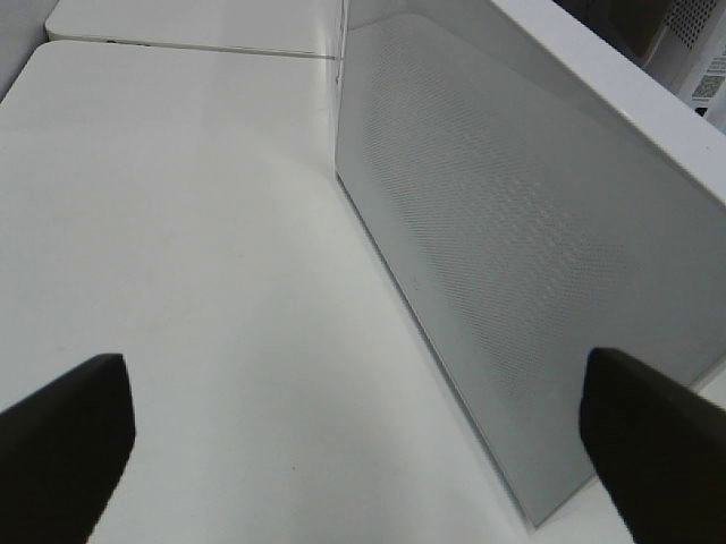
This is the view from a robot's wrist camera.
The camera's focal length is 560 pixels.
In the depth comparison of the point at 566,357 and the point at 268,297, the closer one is the point at 566,357.
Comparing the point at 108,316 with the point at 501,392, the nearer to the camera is the point at 501,392.
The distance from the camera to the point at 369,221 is 48.8 cm.
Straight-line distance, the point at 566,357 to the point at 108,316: 32.3 cm.
